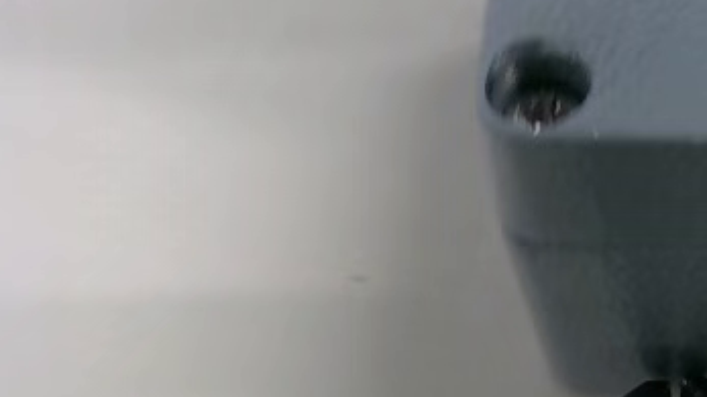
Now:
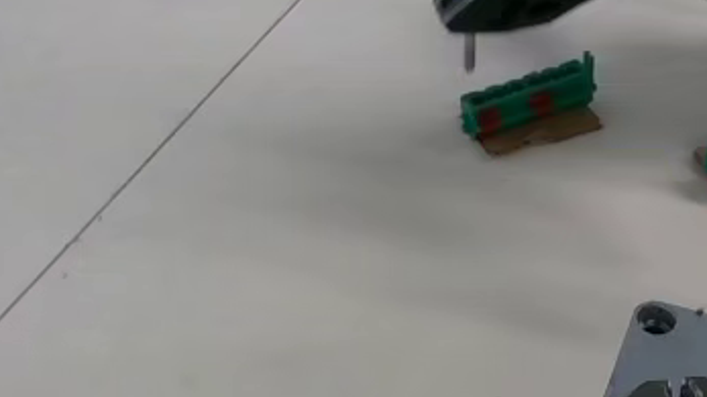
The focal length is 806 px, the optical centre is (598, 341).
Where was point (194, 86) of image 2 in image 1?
out of view
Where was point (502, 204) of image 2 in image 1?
out of view
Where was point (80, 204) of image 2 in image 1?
out of view
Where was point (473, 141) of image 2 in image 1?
out of view
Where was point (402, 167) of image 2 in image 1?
out of view
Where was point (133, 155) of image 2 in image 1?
out of view
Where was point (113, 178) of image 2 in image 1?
out of view
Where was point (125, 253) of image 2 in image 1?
out of view
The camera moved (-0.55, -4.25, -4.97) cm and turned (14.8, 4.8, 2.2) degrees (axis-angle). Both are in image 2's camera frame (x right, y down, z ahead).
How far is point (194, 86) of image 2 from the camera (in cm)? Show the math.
Same point in image 1: out of view, so can't triangulate
Depth ≈ 26.7 cm
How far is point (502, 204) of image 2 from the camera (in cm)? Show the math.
Same point in image 1: out of view, so can't triangulate
Depth ≈ 23.7 cm
